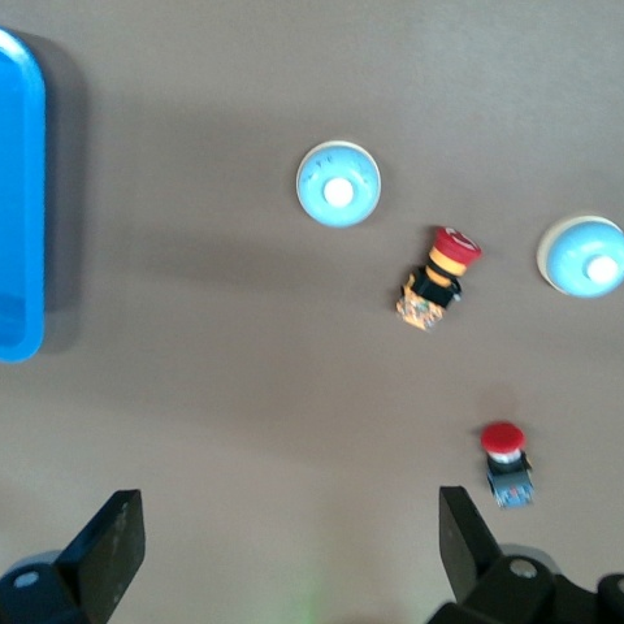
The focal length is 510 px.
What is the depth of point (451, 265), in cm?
38.1
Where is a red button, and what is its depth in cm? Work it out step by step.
Pixel: (501, 438)
Edges: (481, 438), (524, 438)
Size in pixels = 524 - 481 = 43 px
Real size ≈ 3.7 cm
Distance from the camera = focal length × real size / size in pixels = 510 × 3.7 / 43 = 43.9 cm
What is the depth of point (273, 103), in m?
0.368
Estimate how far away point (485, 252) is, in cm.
40.6
